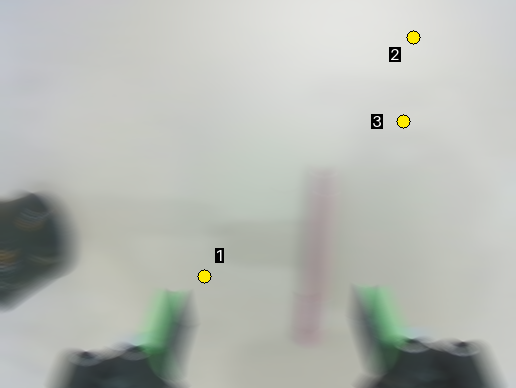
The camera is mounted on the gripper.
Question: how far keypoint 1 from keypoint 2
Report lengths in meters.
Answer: 0.237 metres

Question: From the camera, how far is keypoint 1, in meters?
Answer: 0.246 metres

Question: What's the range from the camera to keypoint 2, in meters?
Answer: 0.202 metres

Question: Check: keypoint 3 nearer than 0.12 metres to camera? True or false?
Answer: false

